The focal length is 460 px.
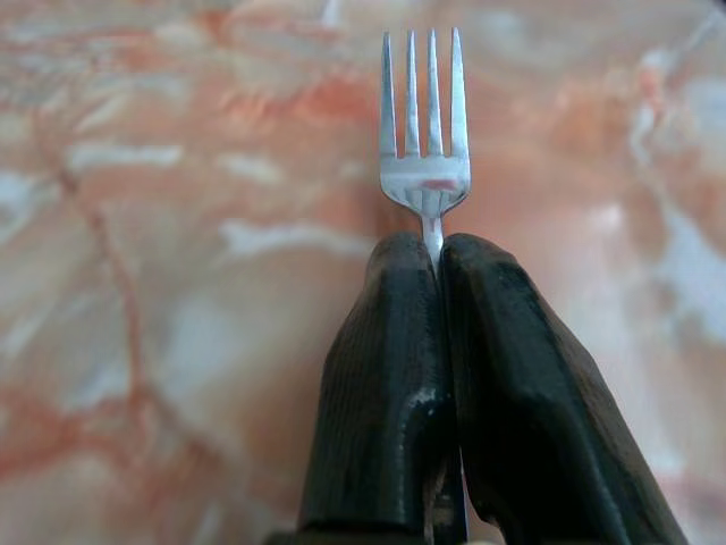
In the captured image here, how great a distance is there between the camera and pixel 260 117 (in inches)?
6.06

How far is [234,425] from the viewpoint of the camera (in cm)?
9.4

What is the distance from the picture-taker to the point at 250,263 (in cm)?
11.8

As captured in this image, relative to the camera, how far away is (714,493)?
0.09 meters

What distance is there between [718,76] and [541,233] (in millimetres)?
109

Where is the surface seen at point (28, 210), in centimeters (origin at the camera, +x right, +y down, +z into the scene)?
(-9.7, -1.6, 13.1)

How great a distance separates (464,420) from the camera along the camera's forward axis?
6.5cm

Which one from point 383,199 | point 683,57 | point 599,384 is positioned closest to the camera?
point 599,384

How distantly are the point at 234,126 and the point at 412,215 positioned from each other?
0.235ft

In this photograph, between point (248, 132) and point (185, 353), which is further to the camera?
point (248, 132)

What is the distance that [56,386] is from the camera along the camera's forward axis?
0.10 meters

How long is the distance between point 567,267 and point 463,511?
0.07m

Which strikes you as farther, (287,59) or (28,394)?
(287,59)

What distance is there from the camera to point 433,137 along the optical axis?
0.13m

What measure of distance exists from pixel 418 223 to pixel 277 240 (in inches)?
1.52

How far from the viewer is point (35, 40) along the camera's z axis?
19.5cm

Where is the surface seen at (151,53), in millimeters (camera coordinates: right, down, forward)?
(-85, -86, 184)

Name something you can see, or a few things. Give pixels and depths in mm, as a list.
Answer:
- fork (425, 174): 124 mm
